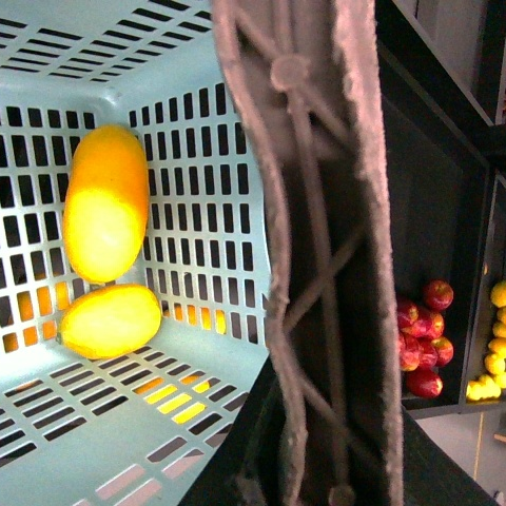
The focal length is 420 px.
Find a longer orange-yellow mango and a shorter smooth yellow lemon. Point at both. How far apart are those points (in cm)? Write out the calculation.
Longer orange-yellow mango: pixel (105, 201), depth: about 27.5 cm
Shorter smooth yellow lemon: pixel (112, 320), depth: about 30.1 cm
Difference across the image: about 8.2 cm
Depth difference = 30.1 - 27.5 = 2.6 cm
Total distance = sqrt(difference across the image^2 + depth difference^2) = sqrt(8.2^2 + 2.6^2) = 8.6 cm
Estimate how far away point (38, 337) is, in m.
0.298
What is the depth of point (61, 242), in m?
0.300
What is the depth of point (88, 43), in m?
0.226
